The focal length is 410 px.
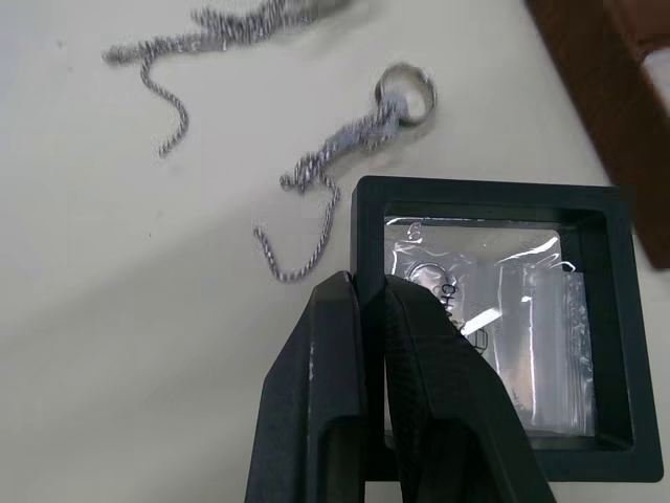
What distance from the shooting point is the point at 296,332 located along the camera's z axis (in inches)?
2.88

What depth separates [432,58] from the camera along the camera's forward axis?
14.8 centimetres

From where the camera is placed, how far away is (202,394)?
12.0 cm

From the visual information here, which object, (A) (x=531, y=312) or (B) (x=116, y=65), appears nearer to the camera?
(A) (x=531, y=312)

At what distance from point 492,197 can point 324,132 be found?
0.219 feet

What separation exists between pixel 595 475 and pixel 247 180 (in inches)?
4.77

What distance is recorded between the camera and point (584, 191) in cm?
9.8

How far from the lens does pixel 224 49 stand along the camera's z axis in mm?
148

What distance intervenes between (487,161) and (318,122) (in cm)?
5.9

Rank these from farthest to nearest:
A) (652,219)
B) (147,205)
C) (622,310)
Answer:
(147,205) > (652,219) > (622,310)

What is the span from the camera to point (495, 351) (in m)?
0.10

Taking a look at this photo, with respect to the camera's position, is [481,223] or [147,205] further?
[147,205]

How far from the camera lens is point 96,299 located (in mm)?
128

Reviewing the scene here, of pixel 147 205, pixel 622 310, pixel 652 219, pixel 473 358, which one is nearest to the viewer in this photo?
pixel 473 358

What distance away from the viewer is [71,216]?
0.439ft

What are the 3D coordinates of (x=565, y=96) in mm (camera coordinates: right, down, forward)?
(85, -56, 146)

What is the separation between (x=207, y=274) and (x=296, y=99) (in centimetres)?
6.8

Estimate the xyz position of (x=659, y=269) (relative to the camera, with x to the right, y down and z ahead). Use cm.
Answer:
(9.5, 0.5, 11.7)

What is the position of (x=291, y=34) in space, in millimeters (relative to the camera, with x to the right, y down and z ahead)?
(-15, -81, 150)

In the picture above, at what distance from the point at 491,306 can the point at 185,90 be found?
12.4 cm

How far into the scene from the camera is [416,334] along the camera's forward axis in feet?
0.22

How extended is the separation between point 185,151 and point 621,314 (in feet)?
0.44

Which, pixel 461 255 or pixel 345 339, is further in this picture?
pixel 461 255
